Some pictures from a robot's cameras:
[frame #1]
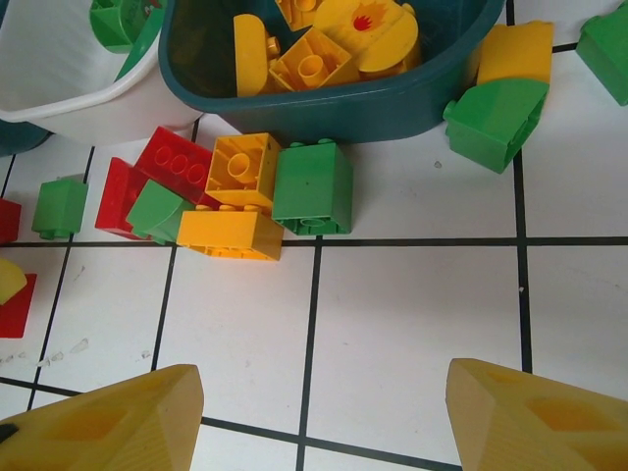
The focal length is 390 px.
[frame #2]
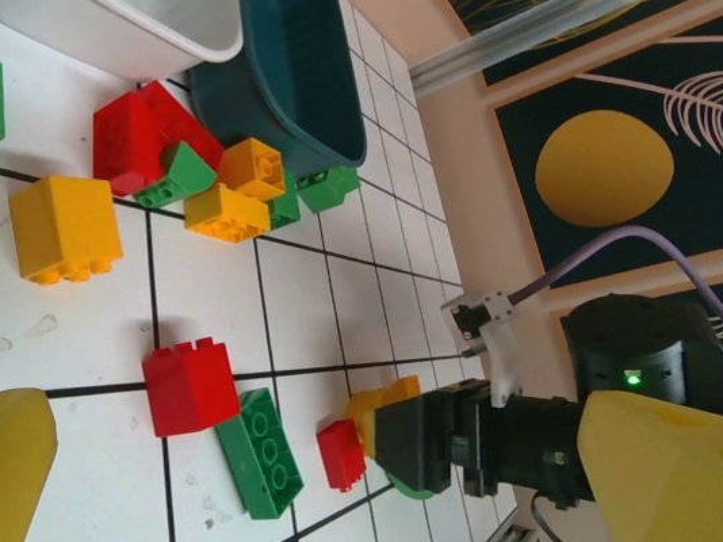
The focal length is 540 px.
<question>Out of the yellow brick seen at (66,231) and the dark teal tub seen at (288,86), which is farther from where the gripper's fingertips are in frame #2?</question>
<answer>the dark teal tub</answer>
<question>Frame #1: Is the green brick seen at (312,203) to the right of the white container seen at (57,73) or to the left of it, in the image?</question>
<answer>right</answer>
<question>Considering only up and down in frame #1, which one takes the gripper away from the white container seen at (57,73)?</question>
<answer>down</answer>
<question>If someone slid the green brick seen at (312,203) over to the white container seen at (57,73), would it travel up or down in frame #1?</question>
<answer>up</answer>
